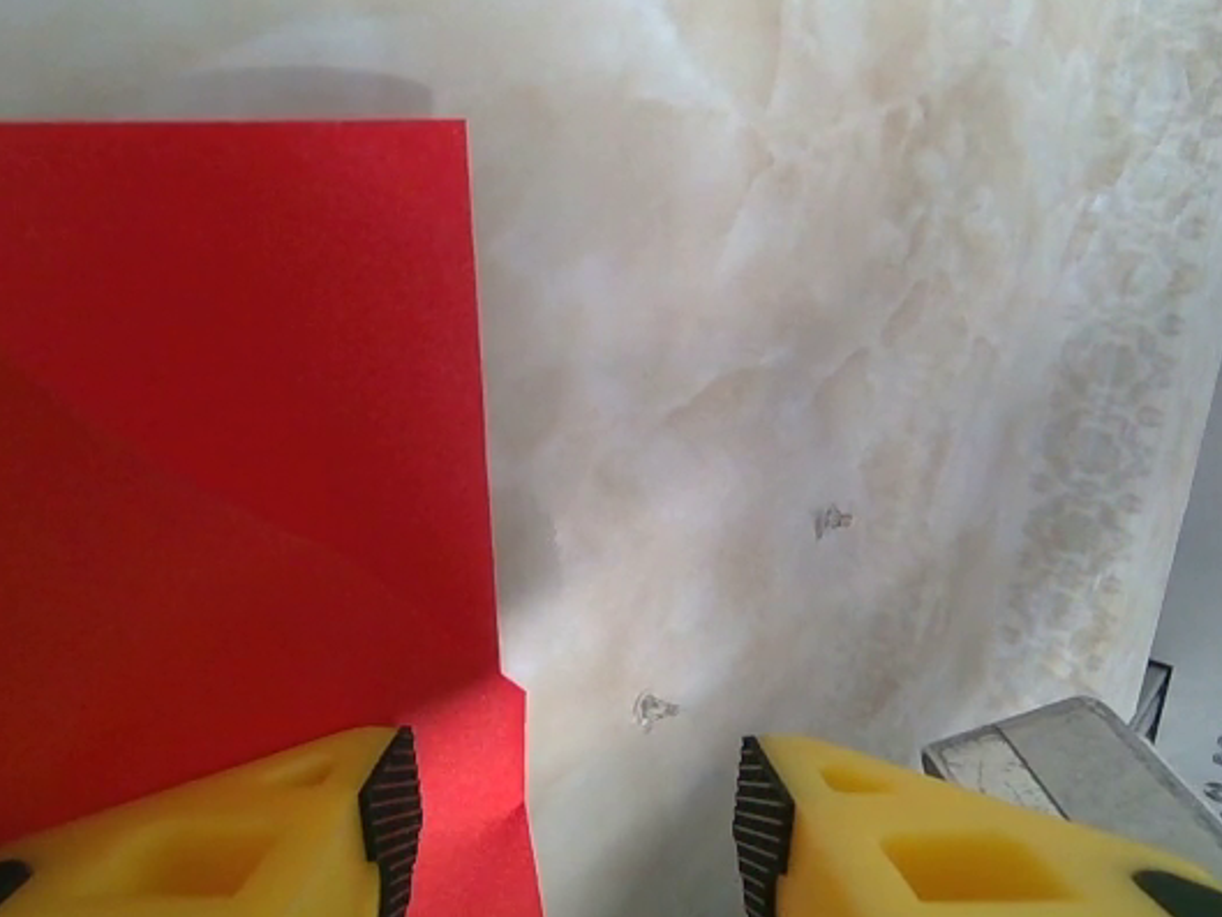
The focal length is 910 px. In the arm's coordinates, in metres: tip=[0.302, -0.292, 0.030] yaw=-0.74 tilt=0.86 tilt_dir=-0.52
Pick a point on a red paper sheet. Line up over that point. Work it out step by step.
Red paper sheet: at (172, 534)
Going straight down, the gripper lands at: (482, 723)
Error right in the image: about -0.032 m
Error up in the image: about 0.032 m
Image right, in the arm's axes = (cos(yaw), sin(yaw)) = (cos(-0.74), sin(-0.74)) = (0.738, -0.674)
Image up, in the arm's axes = (-sin(yaw), cos(yaw)) = (0.674, 0.738)
Move = error right * image right + error up * image up = -0.032 * (0.738, -0.674) + 0.032 * (0.674, 0.738) = (-0.002, 0.045) m
Target = tip + move = (0.302, -0.292) + (-0.002, 0.045) = (0.300, -0.247) m
Length of the move = sqrt((-0.002)^2 + 0.045^2) = 0.045 m
Already lined up (within 0.02 m)? 0.045 >= 0.02, so no
